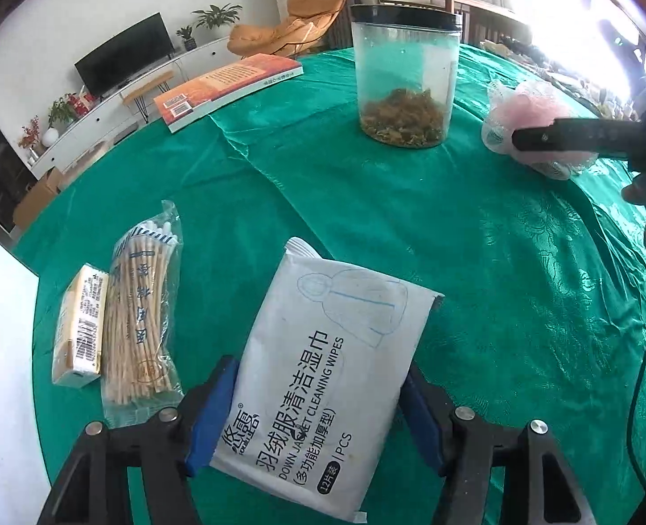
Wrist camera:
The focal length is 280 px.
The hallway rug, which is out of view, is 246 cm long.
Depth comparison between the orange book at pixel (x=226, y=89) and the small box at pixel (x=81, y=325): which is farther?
orange book
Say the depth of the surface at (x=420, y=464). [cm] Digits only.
9.2
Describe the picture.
A black two-fingered gripper is over a white packet on a green-covered table, with a bag of cotton swabs, a small box, a book, a jar and a pink mesh bath puff around it.
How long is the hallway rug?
The hallway rug is 246 cm long.
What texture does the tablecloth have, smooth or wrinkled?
Wrinkled
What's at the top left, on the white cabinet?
A black flat-screen TV
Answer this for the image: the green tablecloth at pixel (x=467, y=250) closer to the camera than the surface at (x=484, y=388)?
No.
